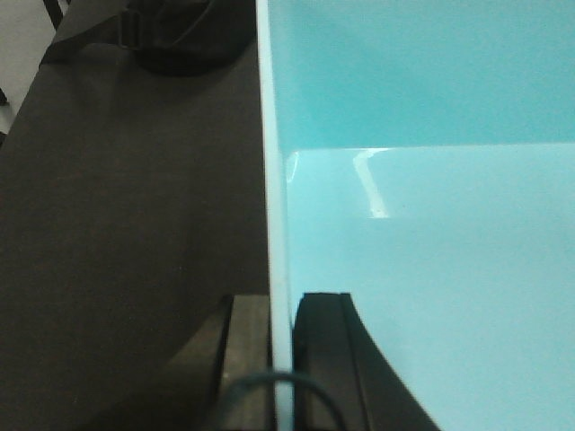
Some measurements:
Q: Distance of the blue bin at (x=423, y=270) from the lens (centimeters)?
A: 21.6 cm
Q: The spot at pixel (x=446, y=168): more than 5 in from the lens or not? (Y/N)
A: Y
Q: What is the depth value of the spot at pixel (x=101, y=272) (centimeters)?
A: 45.6 cm
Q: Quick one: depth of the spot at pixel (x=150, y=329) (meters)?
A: 0.408 m
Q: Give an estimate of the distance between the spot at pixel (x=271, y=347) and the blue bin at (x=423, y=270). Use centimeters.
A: 15.0 cm
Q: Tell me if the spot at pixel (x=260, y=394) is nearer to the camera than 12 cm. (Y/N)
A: Y
